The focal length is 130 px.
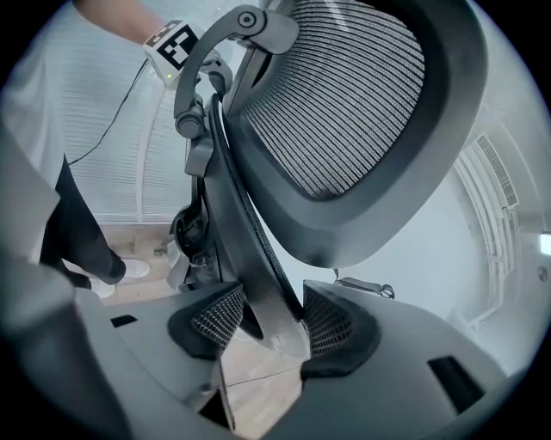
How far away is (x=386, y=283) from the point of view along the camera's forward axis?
124.0 centimetres

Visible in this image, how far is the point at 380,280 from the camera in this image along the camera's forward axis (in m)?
1.30

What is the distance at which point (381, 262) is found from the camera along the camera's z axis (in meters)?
1.35
